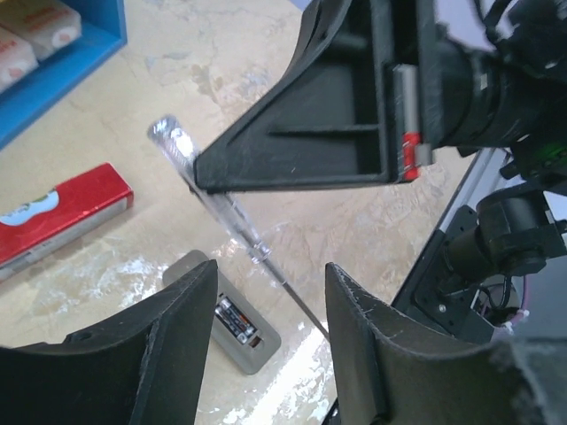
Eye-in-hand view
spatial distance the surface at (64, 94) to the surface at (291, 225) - 31.1cm
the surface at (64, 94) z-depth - 40.4cm
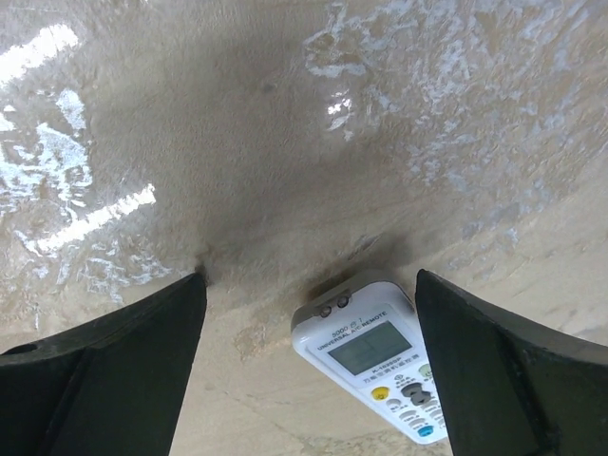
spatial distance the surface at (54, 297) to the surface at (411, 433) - 18.8cm
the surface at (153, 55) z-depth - 10.3cm
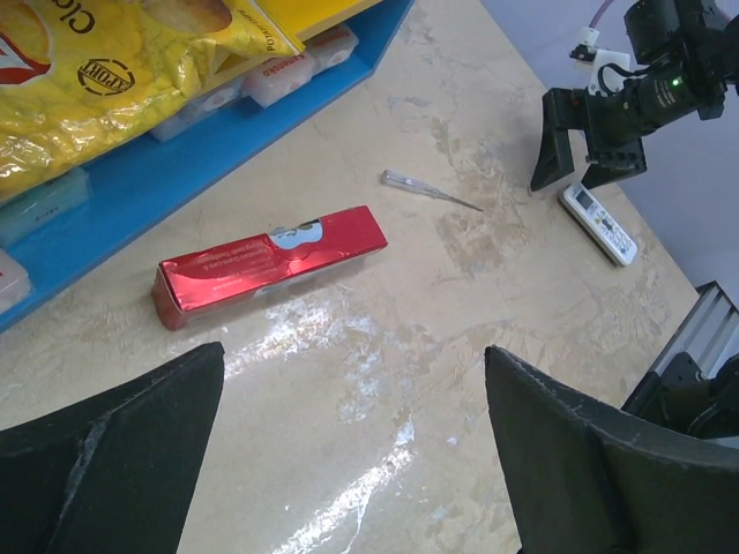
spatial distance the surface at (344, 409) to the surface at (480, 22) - 66.0cm
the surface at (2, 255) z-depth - 27.1cm
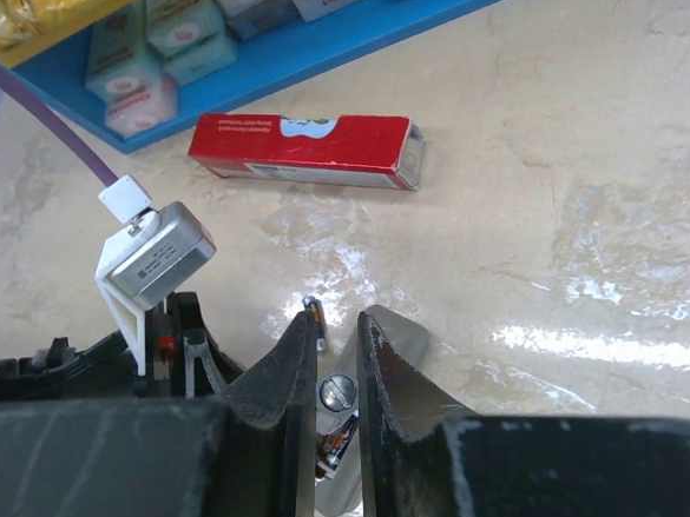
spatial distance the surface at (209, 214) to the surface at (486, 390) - 27.5cm
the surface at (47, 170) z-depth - 53.8cm
